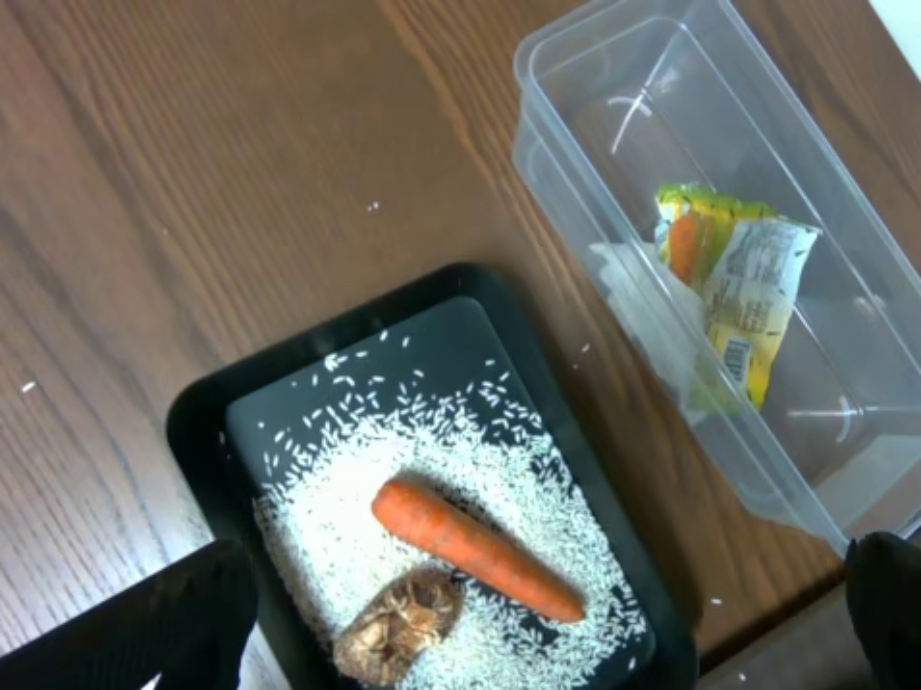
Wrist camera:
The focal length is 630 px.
1. What is the depth value of the carrot located at (415, 513), in millimeters? Roughly is fine. Return JSON.
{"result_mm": 332}
2. Give me the width of the carrot located at (415, 513), please. Measure in millimeters. Roughly is fine. Return JSON.
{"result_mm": 25}
3. How far off is the black tray located at (226, 480) from the carrot located at (415, 513), in millimeters? Roughly is fine. Return JSON.
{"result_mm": 104}
4. Give the true size of the carrot located at (415, 513) along its longest axis. Measure in millimeters. Roughly is fine. Return JSON.
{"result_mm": 131}
